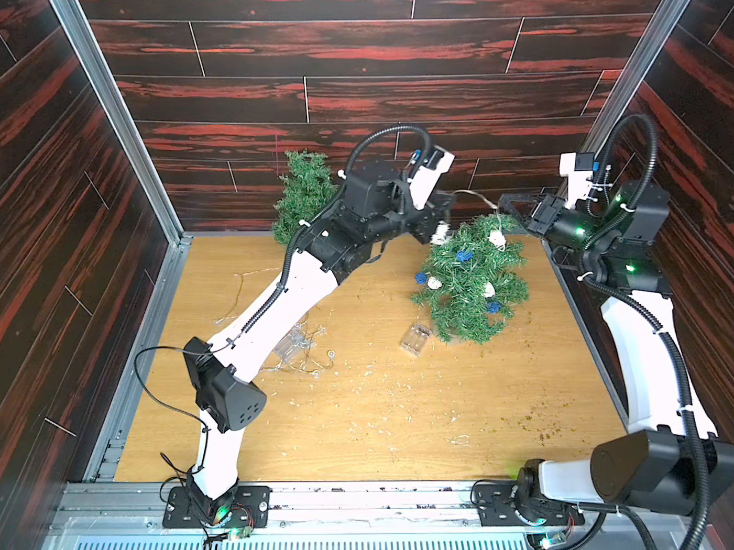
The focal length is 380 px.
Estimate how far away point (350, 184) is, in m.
0.514
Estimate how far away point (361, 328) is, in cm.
101.0
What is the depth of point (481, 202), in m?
0.646
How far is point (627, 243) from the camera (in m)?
0.532
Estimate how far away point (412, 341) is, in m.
0.971
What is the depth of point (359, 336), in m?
0.990
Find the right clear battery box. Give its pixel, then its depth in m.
(416, 336), 0.984 m
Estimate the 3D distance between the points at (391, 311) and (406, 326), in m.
0.064
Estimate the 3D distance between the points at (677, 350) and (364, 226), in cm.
40.0
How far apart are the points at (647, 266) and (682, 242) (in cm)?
34.1
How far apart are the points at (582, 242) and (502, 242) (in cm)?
13.9
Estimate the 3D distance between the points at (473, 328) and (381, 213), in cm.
43.5
